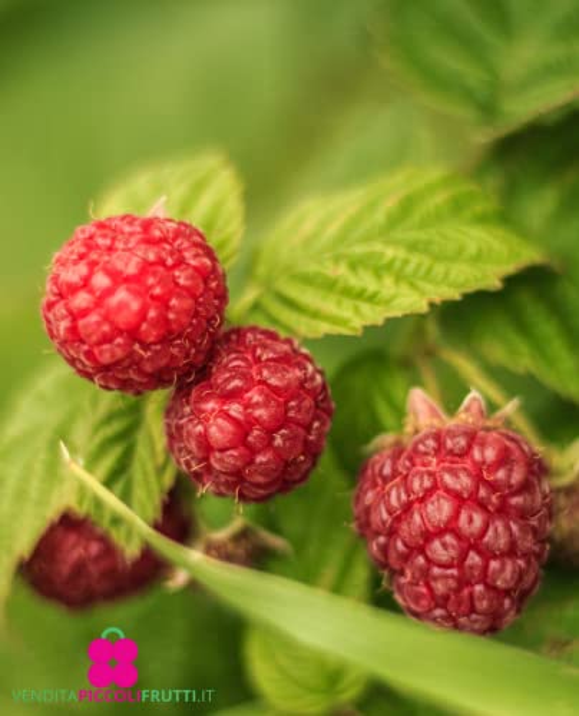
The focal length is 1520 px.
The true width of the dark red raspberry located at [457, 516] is 2 cm.
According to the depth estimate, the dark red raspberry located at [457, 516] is 14 cm from the camera.
